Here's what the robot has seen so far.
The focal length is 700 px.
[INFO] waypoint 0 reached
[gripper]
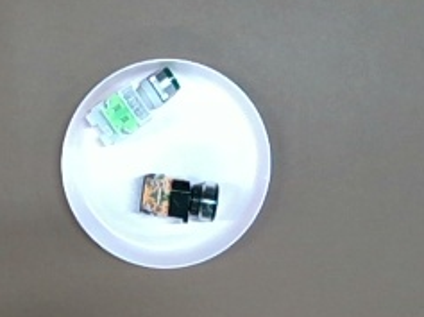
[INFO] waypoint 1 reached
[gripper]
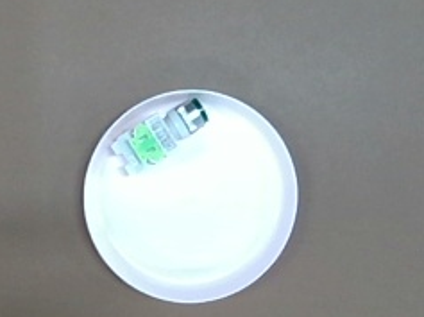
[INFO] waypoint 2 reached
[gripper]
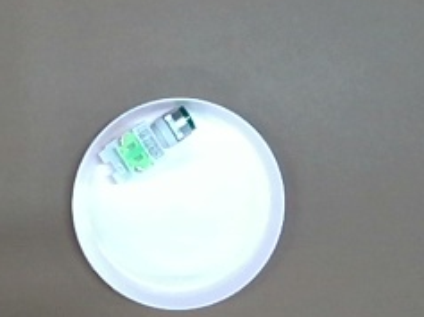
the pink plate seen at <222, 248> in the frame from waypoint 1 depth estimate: 616 mm.
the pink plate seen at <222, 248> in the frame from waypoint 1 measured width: 188 mm.
